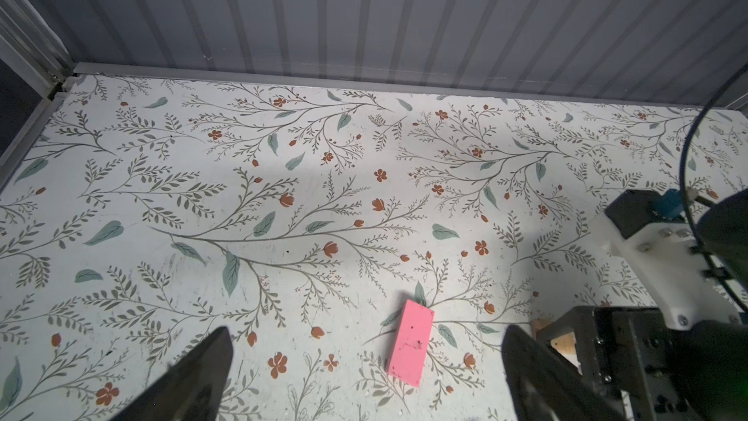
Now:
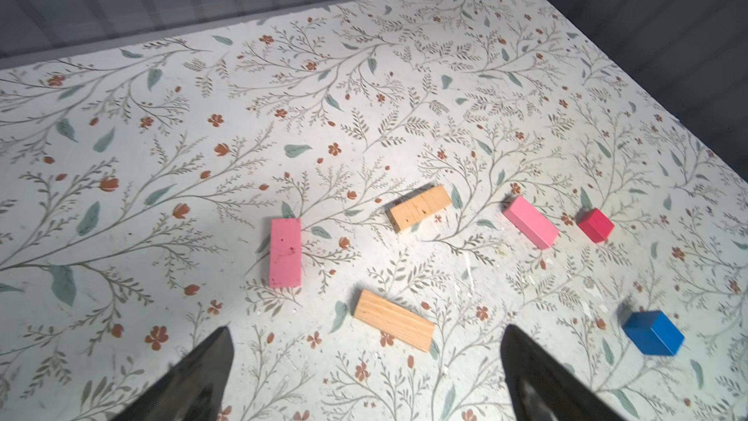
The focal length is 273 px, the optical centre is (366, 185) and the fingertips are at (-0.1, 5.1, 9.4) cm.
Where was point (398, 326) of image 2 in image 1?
out of view
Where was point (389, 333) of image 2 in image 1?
out of view
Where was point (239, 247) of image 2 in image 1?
[367, 310]
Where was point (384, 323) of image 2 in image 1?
out of view
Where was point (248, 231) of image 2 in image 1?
[379, 298]
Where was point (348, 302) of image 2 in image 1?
out of view
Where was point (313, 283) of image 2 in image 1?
[426, 391]
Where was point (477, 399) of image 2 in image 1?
out of view
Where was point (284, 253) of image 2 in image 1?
[410, 344]
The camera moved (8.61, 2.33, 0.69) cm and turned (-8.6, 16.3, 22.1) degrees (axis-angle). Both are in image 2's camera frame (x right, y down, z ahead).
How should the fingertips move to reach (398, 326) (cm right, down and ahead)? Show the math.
In image 1: out of view, so can't triangulate
Estimated depth ≈ 25.4 cm
Right of the camera ≈ 2.9 cm
Down from the camera ≈ 12.3 cm
Offset = (right, down, depth) − fingertips = (2.9, 12.3, 25.4) − (-0.1, 5.1, 9.4) = (3.0, 7.2, 16.0) cm
Between the fingers? no
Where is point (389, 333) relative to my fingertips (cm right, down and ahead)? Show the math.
In image 1: out of view, so can't triangulate
Estimated depth ≈ 25.2 cm
Right of the camera ≈ 2.1 cm
Down from the camera ≈ 12.8 cm
Offset = (right, down, depth) − fingertips = (2.1, 12.8, 25.2) − (-0.1, 5.1, 9.4) = (2.2, 7.7, 15.8) cm
Between the fingers? no
